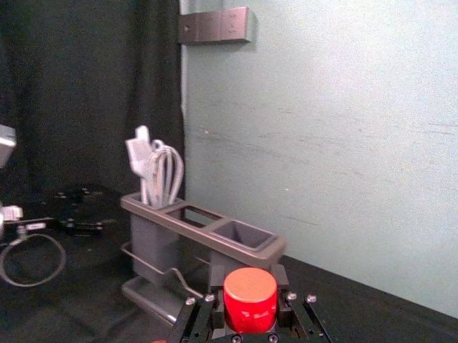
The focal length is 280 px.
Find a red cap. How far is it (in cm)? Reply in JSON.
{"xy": [250, 300], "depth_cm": 12.4}
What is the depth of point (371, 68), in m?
0.688
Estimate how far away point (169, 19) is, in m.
0.913
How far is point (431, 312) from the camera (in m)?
0.445
